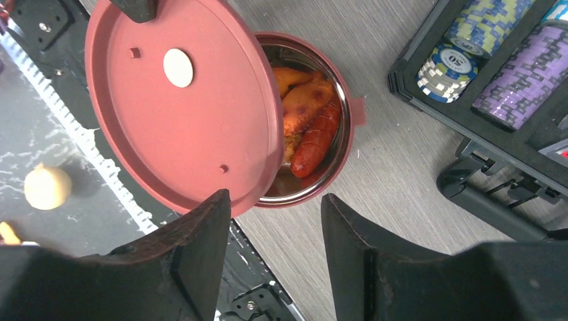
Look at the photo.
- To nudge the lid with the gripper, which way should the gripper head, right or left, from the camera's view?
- left
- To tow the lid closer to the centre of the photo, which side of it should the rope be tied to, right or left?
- right
